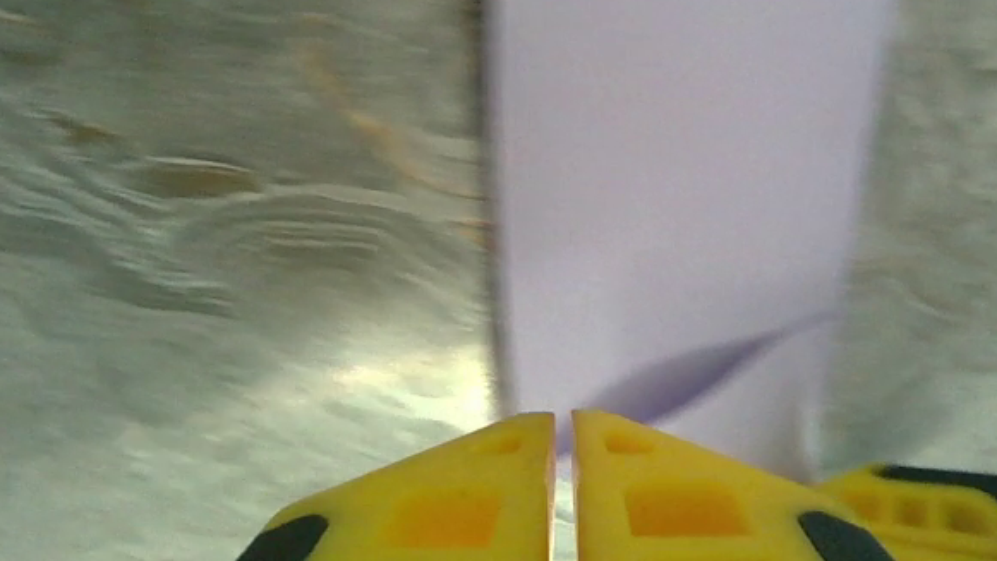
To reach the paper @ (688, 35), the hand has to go right.
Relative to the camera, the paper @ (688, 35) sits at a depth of 5.1 inches.
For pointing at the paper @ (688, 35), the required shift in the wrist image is up.
